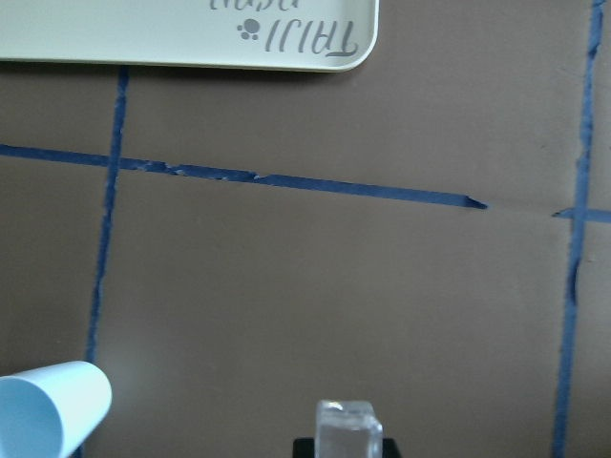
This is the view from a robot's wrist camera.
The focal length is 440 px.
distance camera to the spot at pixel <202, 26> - 15.2 inches.
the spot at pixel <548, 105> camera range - 14.3 inches.
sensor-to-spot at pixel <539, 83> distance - 14.4 inches.
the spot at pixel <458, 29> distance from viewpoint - 14.6 inches.
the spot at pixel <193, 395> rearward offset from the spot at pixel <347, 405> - 8.8 inches.
